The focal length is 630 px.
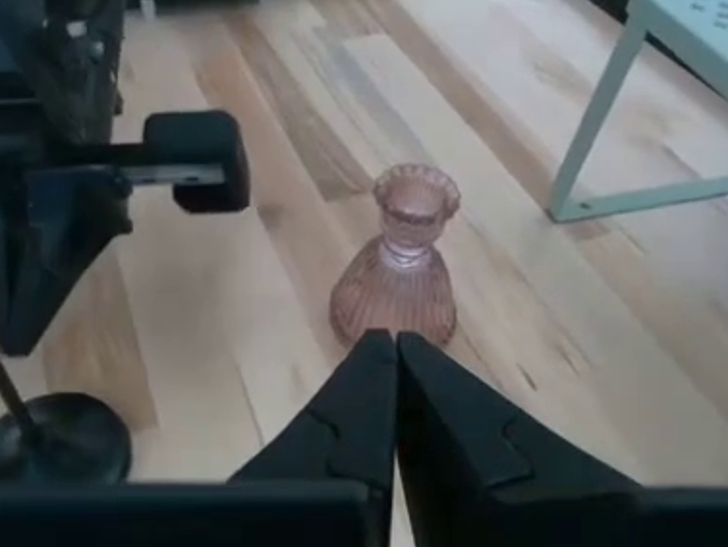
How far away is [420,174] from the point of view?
289 mm

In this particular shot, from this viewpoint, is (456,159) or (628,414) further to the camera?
(456,159)

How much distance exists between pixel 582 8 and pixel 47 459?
0.597 m

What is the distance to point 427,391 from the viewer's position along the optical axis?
8.0cm

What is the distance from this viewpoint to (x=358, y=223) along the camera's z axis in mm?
394

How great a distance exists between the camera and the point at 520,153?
454 mm

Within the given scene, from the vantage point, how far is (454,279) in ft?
1.219

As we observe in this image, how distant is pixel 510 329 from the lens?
0.352m

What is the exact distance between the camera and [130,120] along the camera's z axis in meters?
0.441

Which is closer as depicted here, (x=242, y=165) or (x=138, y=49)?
(x=242, y=165)

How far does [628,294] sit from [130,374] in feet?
0.926

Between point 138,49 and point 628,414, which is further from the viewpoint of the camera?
point 138,49

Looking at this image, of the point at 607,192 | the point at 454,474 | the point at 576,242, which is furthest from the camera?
the point at 607,192

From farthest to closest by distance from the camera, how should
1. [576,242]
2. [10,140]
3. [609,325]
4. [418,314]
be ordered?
[576,242]
[609,325]
[418,314]
[10,140]

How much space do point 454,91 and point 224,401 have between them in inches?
12.41

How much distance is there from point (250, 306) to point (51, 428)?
116mm

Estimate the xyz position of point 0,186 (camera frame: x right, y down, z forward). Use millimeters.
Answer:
(-148, -35, 247)

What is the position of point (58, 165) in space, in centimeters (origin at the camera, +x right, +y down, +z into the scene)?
(-12.8, -4.5, 25.5)

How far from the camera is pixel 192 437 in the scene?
0.963ft

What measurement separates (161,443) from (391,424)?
0.245 meters

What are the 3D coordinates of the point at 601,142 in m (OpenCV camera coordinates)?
(0.176, -0.098, 0.472)

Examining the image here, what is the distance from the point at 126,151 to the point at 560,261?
258 millimetres

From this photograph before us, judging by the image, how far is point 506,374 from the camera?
1.094 feet
